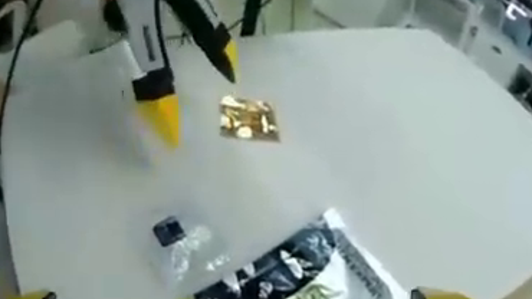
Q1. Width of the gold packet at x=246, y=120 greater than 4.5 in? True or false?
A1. False

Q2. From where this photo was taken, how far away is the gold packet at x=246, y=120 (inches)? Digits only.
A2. 13.2

